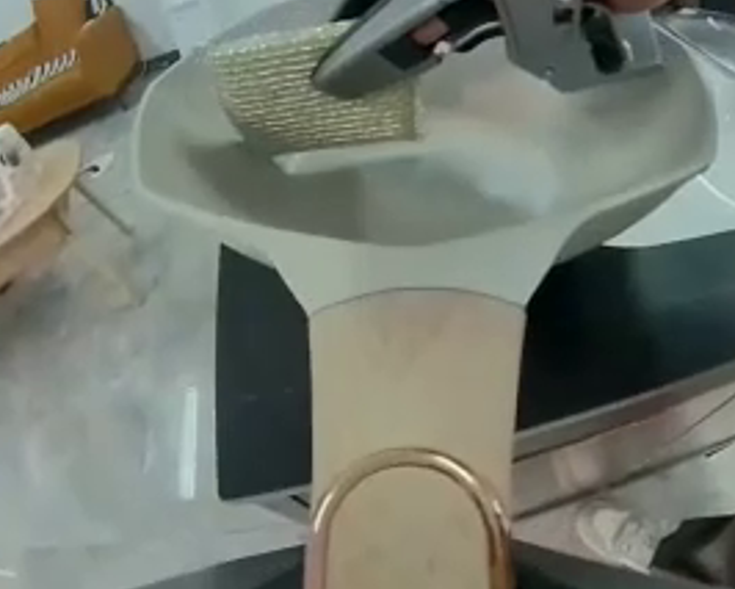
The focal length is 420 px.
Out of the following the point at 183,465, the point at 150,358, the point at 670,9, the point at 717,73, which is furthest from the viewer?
the point at 150,358

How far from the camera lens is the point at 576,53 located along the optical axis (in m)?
0.157

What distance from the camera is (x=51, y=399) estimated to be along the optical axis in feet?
3.963

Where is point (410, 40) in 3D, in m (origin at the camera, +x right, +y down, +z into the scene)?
(0.018, -0.118, 0.179)

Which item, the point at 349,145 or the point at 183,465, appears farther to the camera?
the point at 183,465

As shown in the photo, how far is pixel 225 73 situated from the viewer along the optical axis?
0.225 m

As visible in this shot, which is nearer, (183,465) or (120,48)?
(183,465)

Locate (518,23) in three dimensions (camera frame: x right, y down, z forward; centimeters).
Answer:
(5.8, -11.0, 14.7)

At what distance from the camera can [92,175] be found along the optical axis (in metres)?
1.914

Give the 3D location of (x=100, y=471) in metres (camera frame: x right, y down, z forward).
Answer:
(-0.783, 0.492, 1.044)

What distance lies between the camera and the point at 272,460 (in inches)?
7.25

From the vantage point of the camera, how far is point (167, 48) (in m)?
2.703

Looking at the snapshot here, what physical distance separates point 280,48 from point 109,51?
299.6 cm

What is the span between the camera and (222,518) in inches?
36.48

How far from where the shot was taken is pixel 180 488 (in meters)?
0.991

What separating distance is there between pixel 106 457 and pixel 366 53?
1304 mm

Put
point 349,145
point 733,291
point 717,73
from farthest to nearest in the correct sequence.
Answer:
1. point 717,73
2. point 349,145
3. point 733,291

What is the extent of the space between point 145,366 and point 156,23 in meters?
2.598

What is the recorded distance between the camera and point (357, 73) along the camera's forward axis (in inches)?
7.83

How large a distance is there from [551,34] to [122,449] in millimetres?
1332

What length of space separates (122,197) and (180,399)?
113.3 centimetres

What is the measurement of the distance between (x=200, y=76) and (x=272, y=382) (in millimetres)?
197
